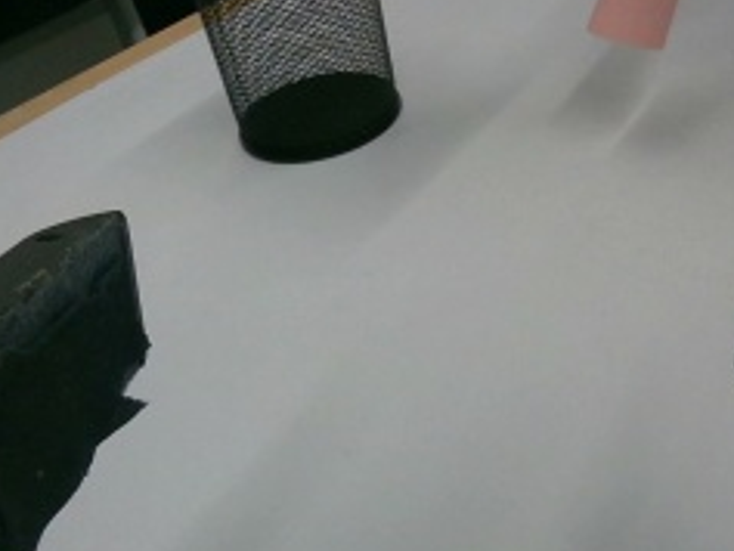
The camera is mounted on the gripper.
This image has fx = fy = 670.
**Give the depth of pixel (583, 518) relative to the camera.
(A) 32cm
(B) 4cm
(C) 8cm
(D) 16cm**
(D)

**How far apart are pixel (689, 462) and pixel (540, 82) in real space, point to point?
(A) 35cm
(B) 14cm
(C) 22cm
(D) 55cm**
(C)

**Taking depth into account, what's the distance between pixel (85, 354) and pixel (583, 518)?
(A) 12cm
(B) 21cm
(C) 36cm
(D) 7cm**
(A)

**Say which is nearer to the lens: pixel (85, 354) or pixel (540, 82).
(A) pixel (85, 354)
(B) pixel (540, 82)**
(A)

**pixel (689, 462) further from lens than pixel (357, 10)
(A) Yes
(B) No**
(B)

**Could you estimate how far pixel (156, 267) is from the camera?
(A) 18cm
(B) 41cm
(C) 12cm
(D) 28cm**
(D)

